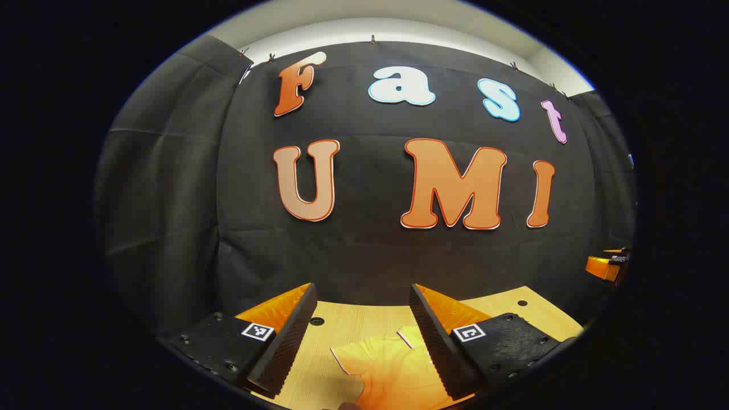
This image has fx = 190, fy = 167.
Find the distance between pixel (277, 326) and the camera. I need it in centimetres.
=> 7.7
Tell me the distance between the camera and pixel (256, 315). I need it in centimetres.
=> 8.3
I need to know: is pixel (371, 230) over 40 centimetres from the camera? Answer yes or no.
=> yes
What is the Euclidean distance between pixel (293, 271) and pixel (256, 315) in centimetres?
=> 67.6
